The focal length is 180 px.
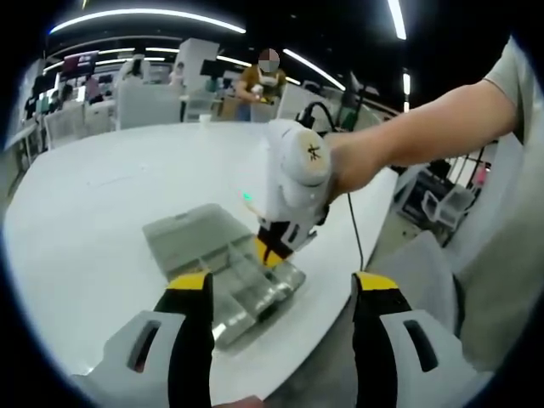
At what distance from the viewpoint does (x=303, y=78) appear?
4.10 meters

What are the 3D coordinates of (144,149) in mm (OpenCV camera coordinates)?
(-532, -191, 541)

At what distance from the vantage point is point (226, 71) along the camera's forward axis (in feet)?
11.29

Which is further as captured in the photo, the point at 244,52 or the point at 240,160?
the point at 244,52

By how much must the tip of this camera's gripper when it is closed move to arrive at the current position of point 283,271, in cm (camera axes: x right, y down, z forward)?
(0.8, 6.1, 13.3)

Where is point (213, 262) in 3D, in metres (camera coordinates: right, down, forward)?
(-0.100, 0.097, 0.249)

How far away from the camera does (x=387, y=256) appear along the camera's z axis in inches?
12.66

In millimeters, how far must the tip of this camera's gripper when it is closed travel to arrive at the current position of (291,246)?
83

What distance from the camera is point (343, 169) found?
163 mm

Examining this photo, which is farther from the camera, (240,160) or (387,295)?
(240,160)

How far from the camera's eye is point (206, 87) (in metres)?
3.04

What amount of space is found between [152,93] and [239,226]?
1.22m

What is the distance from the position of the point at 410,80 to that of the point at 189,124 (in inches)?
182.72

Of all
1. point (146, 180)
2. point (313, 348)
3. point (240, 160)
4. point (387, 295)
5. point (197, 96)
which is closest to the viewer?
point (387, 295)

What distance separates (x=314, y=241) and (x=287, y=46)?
5155 mm

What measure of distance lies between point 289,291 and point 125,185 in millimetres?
467

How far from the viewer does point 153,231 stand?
0.831ft

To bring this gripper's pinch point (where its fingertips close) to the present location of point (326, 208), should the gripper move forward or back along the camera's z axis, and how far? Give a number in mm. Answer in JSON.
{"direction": "forward", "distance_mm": 54}

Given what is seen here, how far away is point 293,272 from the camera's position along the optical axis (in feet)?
0.82

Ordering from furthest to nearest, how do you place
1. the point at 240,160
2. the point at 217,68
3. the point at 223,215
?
1. the point at 217,68
2. the point at 240,160
3. the point at 223,215

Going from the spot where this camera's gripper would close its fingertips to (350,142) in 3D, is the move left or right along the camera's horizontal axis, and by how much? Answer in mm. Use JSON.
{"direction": "right", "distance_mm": 72}

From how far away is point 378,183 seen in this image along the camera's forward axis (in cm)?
94.6

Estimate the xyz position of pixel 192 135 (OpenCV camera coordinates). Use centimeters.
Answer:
(-43.5, -31.0, 78.8)

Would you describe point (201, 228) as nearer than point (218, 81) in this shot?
Yes

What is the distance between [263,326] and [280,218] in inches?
7.01

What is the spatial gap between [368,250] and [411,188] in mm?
2787

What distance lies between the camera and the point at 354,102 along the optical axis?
72.73 inches
